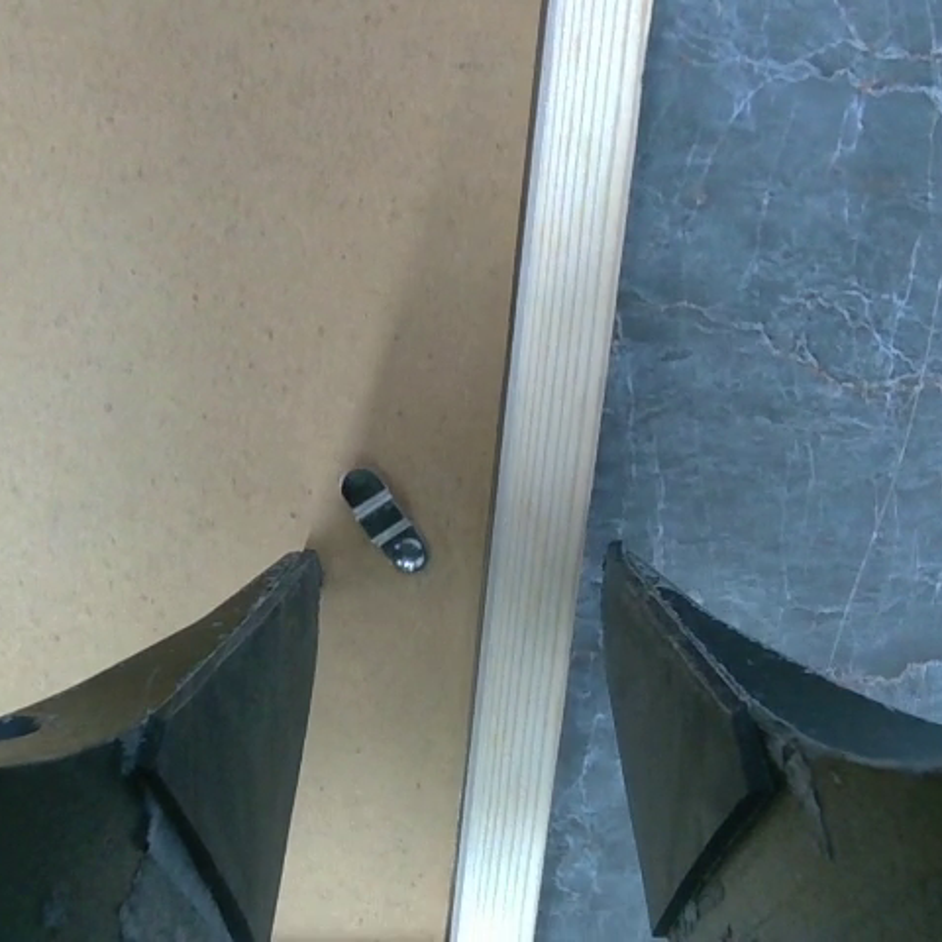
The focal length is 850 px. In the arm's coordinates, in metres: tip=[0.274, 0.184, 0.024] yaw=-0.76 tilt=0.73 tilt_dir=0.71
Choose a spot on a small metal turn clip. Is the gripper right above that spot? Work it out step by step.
Small metal turn clip: at (366, 491)
Going straight down, the gripper lands at: (453, 548)
Gap right in the picture ~ -0.017 m
Gap up in the picture ~ 0.012 m
Picture right, in the arm's axes = (cos(yaw), sin(yaw)) = (cos(-0.76), sin(-0.76)) = (0.725, -0.689)
Picture up, in the arm's axes = (-sin(yaw), cos(yaw)) = (0.689, 0.725)
Move = gap right * picture right + gap up * picture up = -0.017 * (0.725, -0.689) + 0.012 * (0.689, 0.725) = (-0.004, 0.020) m
Target = tip + move = (0.274, 0.184) + (-0.004, 0.020) = (0.270, 0.204) m
Length of the move = sqrt((-0.004)**2 + 0.020**2) = 0.02040 m
Lined up (within 0.02 m)? 0.02040 >= 0.02, so no
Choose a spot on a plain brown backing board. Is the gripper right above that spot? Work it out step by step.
Plain brown backing board: at (77, 250)
Going straight down, the gripper lands at: (453, 548)
Gap right in the picture ~ -0.066 m
Gap up in the picture ~ 0.056 m
Picture right, in the arm's axes = (cos(yaw), sin(yaw)) = (cos(-0.76), sin(-0.76)) = (0.725, -0.689)
Picture up, in the arm's axes = (-sin(yaw), cos(yaw)) = (0.689, 0.725)
Move = gap right * picture right + gap up * picture up = -0.066 * (0.725, -0.689) + 0.056 * (0.689, 0.725) = (-0.009, 0.086) m
Target = tip + move = (0.274, 0.184) + (-0.009, 0.086) = (0.265, 0.270) m
Length of the move = sqrt((-0.009)**2 + 0.086**2) = 0.086 m
Lined up (within 0.02 m)? 0.086 >= 0.02, so no
